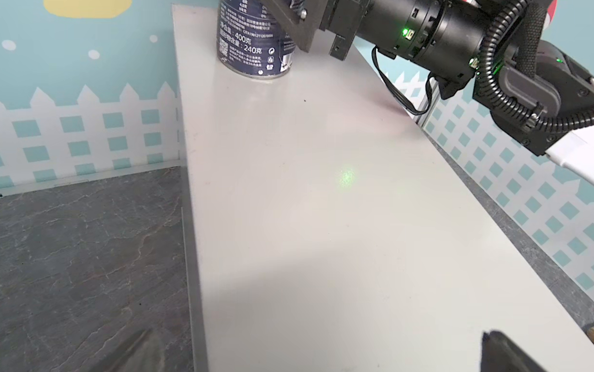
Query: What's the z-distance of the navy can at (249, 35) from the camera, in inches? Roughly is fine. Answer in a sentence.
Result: The range from the camera to the navy can at (249, 35) is 11 inches.
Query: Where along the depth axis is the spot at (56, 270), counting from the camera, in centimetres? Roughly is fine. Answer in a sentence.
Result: The depth of the spot at (56, 270) is 51 centimetres.
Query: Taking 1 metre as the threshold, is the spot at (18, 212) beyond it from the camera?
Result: no
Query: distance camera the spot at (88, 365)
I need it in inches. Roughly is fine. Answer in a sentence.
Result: The estimated depth of the spot at (88, 365) from the camera is 17 inches.
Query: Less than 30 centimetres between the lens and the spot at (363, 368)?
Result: yes
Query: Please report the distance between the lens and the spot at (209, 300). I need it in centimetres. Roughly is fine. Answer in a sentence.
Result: The camera sees the spot at (209, 300) at a depth of 16 centimetres.
